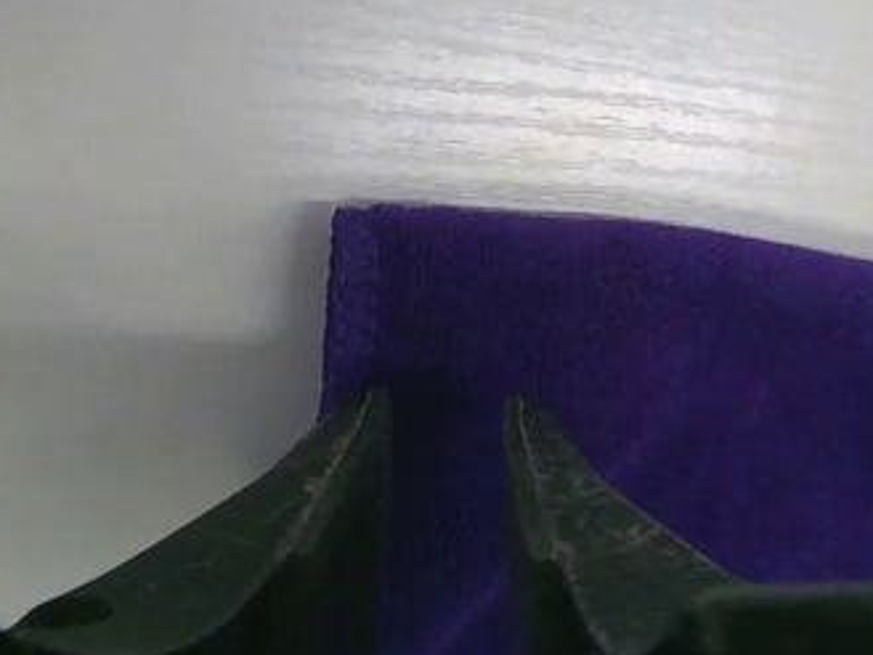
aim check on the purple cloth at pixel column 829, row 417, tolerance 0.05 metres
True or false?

False

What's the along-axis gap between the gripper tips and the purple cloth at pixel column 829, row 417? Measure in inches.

Roughly 1 inch.

